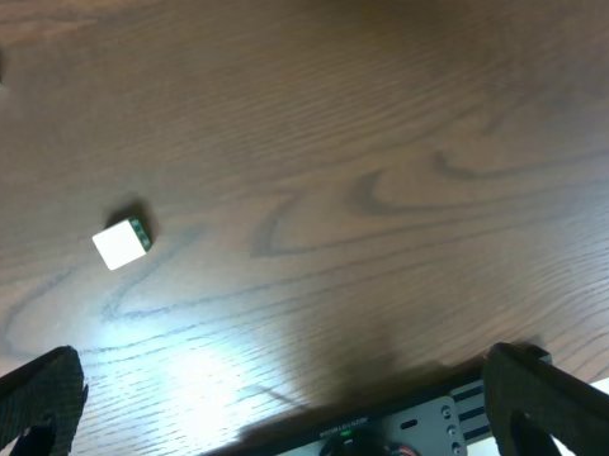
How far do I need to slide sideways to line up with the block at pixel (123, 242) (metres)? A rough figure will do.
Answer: 0.12 m to the left.
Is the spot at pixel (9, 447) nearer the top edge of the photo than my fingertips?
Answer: No.
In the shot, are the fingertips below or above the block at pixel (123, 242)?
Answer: Below.
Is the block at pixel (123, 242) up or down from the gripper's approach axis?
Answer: Down.
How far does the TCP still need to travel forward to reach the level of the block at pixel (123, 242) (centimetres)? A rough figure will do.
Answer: 21 cm.
